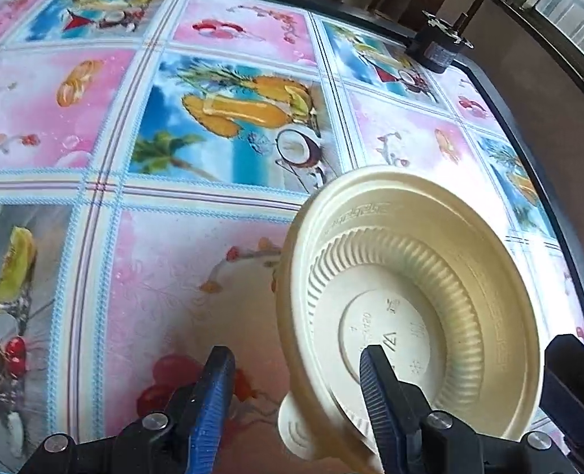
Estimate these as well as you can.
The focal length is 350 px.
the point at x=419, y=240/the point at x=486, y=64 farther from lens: point at x=486, y=64
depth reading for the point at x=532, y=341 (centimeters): 14
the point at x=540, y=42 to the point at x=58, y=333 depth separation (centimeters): 74
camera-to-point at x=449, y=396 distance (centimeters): 15
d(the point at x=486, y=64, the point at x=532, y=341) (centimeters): 138
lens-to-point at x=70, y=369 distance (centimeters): 11
